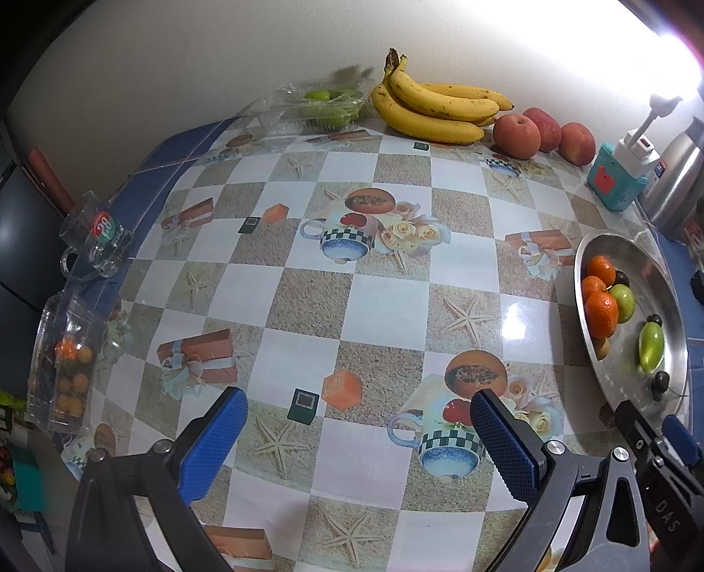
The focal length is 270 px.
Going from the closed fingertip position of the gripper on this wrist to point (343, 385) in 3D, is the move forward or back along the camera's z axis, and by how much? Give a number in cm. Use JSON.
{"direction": "forward", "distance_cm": 6.8}

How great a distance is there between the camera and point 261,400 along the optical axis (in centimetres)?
19.7

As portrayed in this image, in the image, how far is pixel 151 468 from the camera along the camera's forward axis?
49 mm

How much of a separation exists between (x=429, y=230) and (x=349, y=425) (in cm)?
19.2

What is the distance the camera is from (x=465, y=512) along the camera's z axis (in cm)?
14.7

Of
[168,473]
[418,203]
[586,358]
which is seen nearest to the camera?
[168,473]

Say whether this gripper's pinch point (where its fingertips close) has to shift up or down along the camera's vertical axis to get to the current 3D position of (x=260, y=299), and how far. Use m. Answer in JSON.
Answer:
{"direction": "up", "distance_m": 0.044}

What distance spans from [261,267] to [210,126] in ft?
1.542

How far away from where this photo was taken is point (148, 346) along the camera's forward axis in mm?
225

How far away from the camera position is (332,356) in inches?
8.22

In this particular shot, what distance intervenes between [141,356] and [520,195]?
0.476m

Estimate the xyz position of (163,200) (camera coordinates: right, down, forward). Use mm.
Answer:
(-314, -178, 332)

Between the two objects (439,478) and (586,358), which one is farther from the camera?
(586,358)

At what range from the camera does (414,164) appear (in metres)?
0.294

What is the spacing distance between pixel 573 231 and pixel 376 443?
32.1 cm

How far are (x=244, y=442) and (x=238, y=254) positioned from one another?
0.184m

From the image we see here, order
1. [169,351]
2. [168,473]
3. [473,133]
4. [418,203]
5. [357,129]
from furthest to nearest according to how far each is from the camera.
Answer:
[357,129] > [473,133] > [418,203] > [169,351] > [168,473]

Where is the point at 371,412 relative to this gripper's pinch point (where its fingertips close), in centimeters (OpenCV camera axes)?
(1.1, 4.0, 5.7)

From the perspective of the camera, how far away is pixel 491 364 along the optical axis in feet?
0.638

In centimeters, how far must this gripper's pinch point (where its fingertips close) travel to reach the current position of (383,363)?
7.6

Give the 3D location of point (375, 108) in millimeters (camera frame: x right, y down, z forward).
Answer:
(29, -295, 316)

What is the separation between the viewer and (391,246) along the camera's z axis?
24.8 cm

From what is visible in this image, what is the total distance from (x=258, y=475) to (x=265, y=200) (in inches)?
11.32

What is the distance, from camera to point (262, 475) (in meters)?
0.171

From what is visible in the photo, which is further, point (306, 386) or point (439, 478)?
point (306, 386)

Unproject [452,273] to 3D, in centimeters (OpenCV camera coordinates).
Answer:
(8.6, -3.3, 23.1)

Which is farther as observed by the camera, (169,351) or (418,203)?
(418,203)
